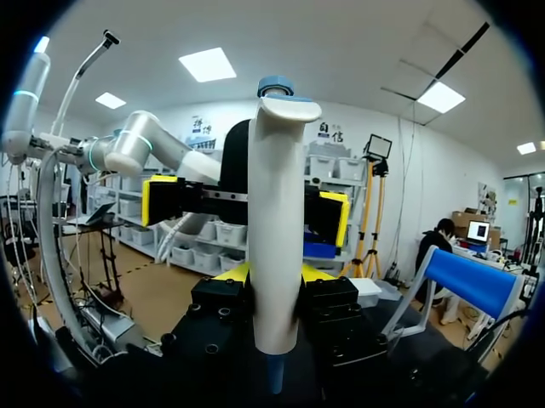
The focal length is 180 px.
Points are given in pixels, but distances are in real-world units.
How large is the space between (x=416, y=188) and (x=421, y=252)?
1.457m

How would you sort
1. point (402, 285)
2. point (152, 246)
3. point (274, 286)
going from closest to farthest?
1. point (274, 286)
2. point (402, 285)
3. point (152, 246)

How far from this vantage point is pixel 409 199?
217.4 cm

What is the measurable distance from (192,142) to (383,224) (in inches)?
125.58

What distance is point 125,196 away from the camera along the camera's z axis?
2526mm

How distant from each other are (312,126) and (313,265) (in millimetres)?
1905

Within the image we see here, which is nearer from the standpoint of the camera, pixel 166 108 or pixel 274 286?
pixel 274 286

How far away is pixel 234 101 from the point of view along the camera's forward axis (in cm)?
253.1

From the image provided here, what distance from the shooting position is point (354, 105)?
2293mm

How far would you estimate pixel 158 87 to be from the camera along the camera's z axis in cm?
197.4

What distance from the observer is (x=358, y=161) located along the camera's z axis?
175.7cm

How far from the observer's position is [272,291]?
72mm

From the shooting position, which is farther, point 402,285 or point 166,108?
point 166,108

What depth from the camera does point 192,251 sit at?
6.578 feet

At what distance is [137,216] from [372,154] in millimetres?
3528

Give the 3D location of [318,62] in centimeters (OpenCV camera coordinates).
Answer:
(46.2, -150.7, 152.6)

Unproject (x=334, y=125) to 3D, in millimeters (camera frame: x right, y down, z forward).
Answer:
(834, -1056, 2340)

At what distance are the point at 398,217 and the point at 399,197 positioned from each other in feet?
0.944

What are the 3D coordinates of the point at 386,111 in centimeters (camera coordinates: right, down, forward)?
(172.8, -136.9, 219.6)

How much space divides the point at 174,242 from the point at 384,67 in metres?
3.512

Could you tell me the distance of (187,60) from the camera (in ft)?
4.824

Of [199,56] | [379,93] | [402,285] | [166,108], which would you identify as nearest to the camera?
[199,56]

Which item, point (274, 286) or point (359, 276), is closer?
point (274, 286)
